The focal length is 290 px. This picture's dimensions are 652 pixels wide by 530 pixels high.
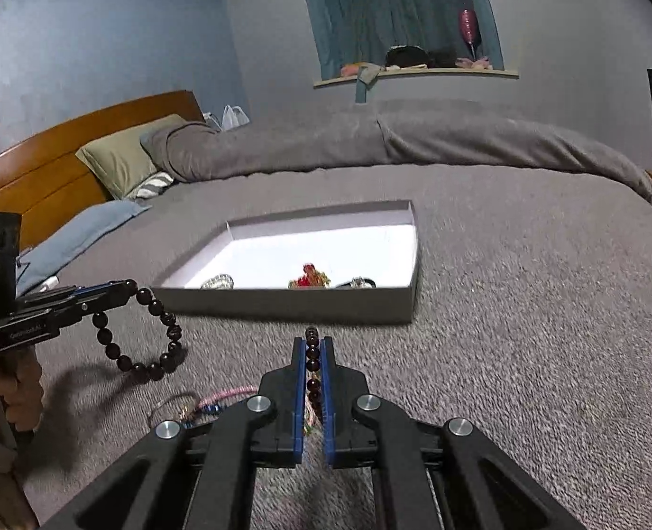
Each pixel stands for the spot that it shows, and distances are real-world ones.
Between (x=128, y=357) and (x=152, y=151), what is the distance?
1275mm

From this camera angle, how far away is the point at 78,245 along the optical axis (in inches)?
27.19

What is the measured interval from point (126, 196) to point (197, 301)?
1136 millimetres

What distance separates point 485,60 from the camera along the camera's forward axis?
1.580m

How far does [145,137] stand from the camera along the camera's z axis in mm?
1124

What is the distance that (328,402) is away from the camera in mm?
82

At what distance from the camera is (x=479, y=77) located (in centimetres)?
159.2

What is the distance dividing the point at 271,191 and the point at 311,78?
190.1cm

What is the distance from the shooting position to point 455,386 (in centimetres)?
16.1

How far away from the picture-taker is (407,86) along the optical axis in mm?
1850

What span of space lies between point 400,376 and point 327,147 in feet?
2.365

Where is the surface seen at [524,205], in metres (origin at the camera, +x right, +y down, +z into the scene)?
(0.308, -0.094, 0.370)

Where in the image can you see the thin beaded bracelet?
(312, 350)

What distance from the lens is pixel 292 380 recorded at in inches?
3.53

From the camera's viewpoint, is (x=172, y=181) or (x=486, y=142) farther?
(x=172, y=181)

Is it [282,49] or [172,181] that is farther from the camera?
[282,49]

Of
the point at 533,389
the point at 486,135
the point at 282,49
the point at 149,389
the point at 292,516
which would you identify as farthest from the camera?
the point at 282,49

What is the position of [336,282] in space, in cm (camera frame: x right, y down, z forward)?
(1.1, 1.8, 29.8)
